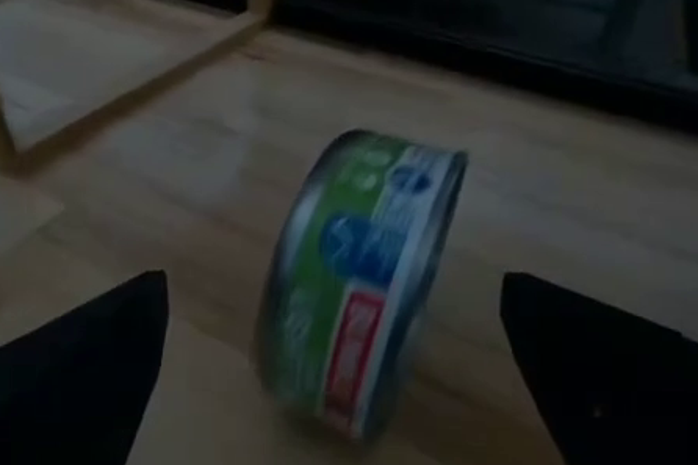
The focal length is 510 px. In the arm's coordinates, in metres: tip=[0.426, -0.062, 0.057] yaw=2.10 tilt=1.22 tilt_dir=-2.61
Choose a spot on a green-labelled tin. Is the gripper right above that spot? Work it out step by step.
Green-labelled tin: pixel (356, 279)
Where the gripper would land: (335, 316)
Gap right in the image ≈ 0.004 m
Gap up in the image ≈ 0.006 m
Image right, in the arm's axes = (cos(yaw), sin(yaw)) = (cos(2.10), sin(2.10)) = (-0.505, 0.863)
Image up, in the arm's axes = (-sin(yaw), cos(yaw)) = (-0.863, -0.505)
Move = gap right × image right + gap up × image up = 0.004 × (-0.505, 0.863) + 0.006 × (-0.863, -0.505) = (-0.007, 0.000) m
Target = tip + move = (0.426, -0.062) + (-0.007, 0.000) = (0.419, -0.062) m
Distance to move = √((-0.007)² + 0.000²) = 0.007 m
Lined up (within 0.02 m)? 0.007 < 0.02, so yes
